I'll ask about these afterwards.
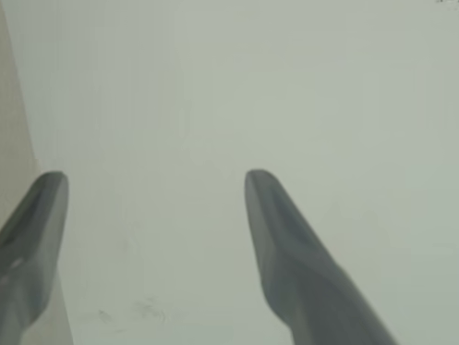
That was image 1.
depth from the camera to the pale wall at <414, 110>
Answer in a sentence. The pale wall at <414, 110> appears at a camera distance of 682 millimeters.
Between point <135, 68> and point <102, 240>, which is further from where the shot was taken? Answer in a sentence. Between point <102, 240> and point <135, 68>, the one lying at greater depth is point <102, 240>.
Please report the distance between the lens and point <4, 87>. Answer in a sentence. In this image, the depth of point <4, 87> is roughly 319 millimeters.
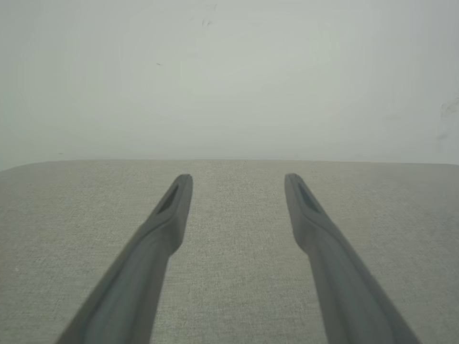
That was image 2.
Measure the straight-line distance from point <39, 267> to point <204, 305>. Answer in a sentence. Taking depth into account, point <39, 267> and point <204, 305> are 172 millimeters apart.
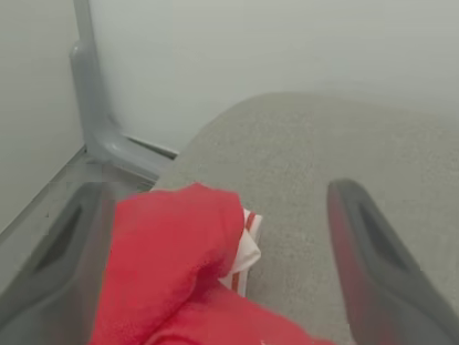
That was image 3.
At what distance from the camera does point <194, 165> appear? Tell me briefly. The camera's distance to point <194, 165> comes out to 418 millimeters.
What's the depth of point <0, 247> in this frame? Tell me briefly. Point <0, 247> appears at a camera distance of 716 millimeters.
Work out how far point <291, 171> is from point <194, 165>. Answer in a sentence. Point <194, 165> lies at a distance from point <291, 171> of about 75 millimeters.
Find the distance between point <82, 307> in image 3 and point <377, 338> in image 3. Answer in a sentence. The segment joining point <82, 307> in image 3 and point <377, 338> in image 3 has a length of 45 millimeters.
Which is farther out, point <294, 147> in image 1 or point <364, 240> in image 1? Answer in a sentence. Checking point <294, 147> in image 1 against point <364, 240> in image 1, the farther from the camera turns out to be point <364, 240> in image 1.
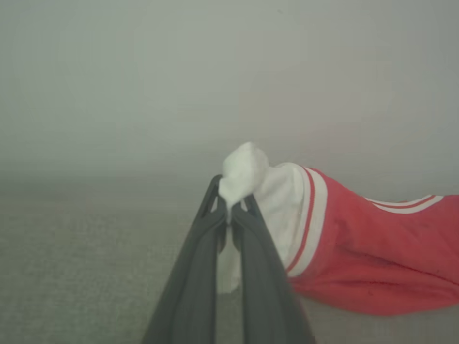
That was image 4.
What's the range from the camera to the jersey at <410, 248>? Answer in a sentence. Looking through the camera, the jersey at <410, 248> is about 176 millimeters away.
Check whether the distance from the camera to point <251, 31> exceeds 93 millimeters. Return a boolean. True
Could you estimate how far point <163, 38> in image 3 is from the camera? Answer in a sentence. Looking through the camera, point <163, 38> in image 3 is about 744 millimeters away.
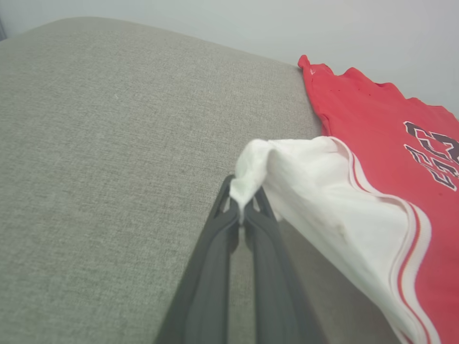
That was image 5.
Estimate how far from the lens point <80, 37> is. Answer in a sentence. From the viewpoint of this photo, point <80, 37> is 309 millimeters away.
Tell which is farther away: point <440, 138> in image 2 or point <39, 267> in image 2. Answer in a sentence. Comparing point <39, 267> in image 2 and point <440, 138> in image 2, the more distant object is point <440, 138> in image 2.
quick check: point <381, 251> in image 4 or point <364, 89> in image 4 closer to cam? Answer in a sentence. When point <381, 251> in image 4 and point <364, 89> in image 4 are compared by distance to the camera, the closer is point <381, 251> in image 4.
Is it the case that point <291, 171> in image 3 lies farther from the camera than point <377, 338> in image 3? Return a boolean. True
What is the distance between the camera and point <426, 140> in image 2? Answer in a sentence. From where the picture was taken, point <426, 140> in image 2 is about 669 millimeters away.
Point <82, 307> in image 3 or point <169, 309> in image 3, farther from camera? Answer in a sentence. Between point <82, 307> in image 3 and point <169, 309> in image 3, the one lying at greater depth is point <169, 309> in image 3.
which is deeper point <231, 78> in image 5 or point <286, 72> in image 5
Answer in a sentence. Given point <231, 78> in image 5 and point <286, 72> in image 5, the farther one from the lens is point <286, 72> in image 5.
